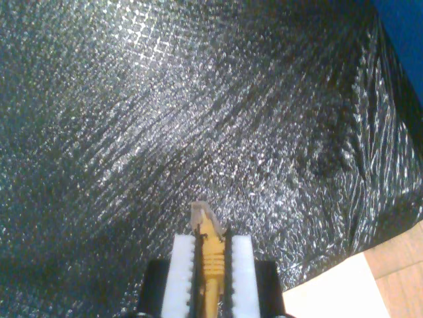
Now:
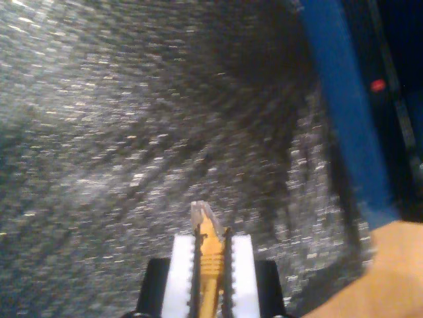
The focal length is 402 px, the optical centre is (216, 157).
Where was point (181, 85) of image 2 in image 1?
[243, 40]
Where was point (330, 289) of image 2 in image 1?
[405, 214]
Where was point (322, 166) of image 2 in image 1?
[386, 97]
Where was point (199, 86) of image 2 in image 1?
[258, 38]
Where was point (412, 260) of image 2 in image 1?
out of view
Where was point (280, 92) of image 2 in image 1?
[338, 33]
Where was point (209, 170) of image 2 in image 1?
[273, 111]
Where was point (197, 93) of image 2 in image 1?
[258, 44]
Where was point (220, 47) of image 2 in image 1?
[276, 1]
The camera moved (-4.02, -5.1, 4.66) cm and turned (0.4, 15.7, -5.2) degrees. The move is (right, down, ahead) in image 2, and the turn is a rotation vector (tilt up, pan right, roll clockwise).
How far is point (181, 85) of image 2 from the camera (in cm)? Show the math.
Match in image 1: (243, 40)
Lens distortion: small
Corrected for the turn = (243, 40) rotated by (-0.4, -15.7, 5.2) degrees = (142, 39)
Shift in y = 39 - 85 = -46 px
Pixels from centre = 39 - 157 = -118 px
Depth = (focal length * move down - pixels from centre * move ahead) / shift = (402 * (-5.1) - (-118) * 4.66) / (-46) = (-2050.2 - (-549.88)) / (-46) = -1500.32 / (-46) = 32.6 cm
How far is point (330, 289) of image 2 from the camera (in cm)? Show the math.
Match in image 1: (405, 214)
Lens distortion: small
Corrected for the turn = (405, 214) rotated by (-0.4, -15.7, 5.2) degrees = (278, 223)
Shift in y = 223 - 289 = -66 px
Pixels from centre = 223 - 157 = 66 px
Depth = (focal length * move down - pixels from centre * move ahead) / shift = (402 * (-5.1) - 66 * 4.66) / (-66) = (-2050.2 - 307.56) / (-66) = -2357.76 / (-66) = 35.7 cm
